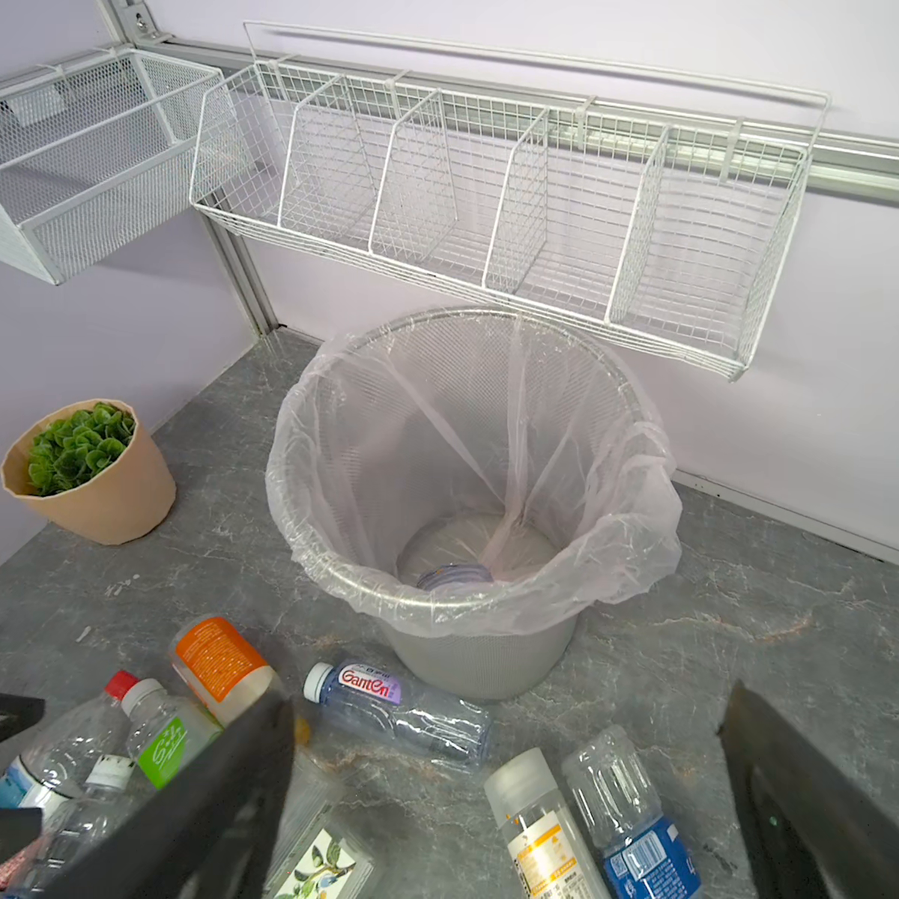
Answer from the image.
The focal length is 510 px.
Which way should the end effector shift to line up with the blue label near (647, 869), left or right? right
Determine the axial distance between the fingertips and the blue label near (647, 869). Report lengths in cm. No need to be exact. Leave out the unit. 14
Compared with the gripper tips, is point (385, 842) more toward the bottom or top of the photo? bottom
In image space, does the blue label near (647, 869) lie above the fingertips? no
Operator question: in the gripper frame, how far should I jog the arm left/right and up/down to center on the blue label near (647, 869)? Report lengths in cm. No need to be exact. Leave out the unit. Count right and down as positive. [11, 36]
